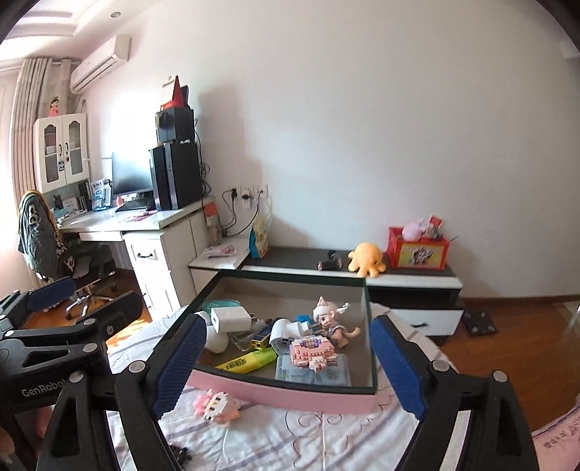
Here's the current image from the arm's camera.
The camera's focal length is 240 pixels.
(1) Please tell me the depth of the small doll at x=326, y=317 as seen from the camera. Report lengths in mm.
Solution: around 331 mm
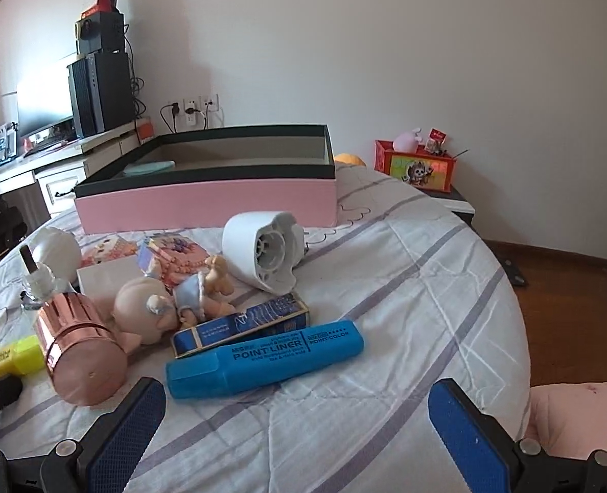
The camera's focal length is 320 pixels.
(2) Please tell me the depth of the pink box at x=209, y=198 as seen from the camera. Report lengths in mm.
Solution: around 281 mm
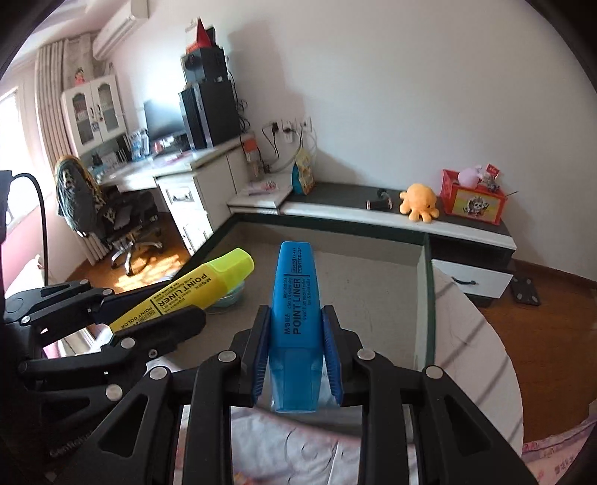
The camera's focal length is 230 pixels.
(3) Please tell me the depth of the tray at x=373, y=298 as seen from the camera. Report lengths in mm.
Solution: around 255 mm
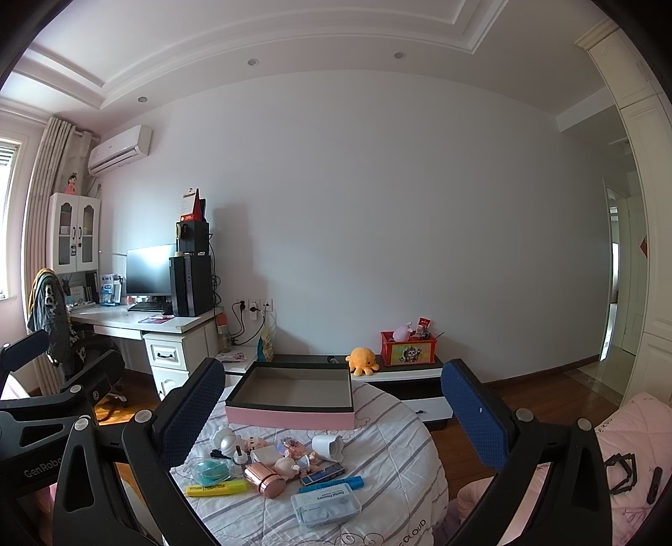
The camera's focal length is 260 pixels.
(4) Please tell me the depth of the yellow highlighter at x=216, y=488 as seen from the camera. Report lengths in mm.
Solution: around 284 mm
